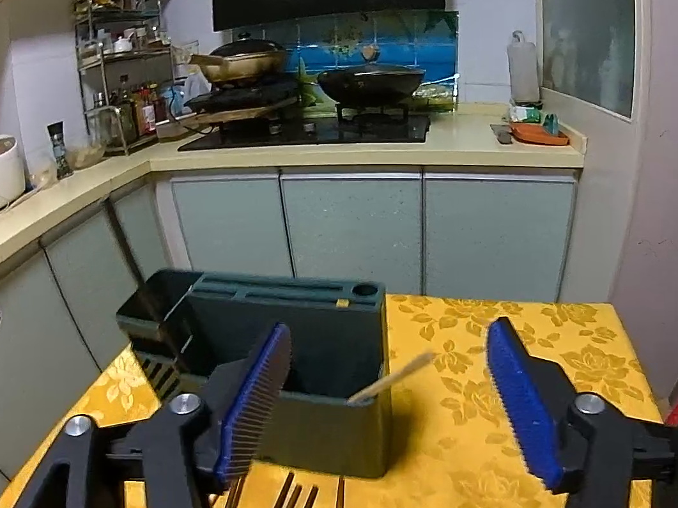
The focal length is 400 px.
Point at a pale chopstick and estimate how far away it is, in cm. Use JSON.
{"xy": [425, 357], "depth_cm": 21.1}
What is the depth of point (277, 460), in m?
0.30
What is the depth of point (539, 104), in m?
1.23
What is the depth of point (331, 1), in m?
1.15
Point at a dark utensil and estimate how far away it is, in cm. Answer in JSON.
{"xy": [368, 86], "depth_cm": 100.5}
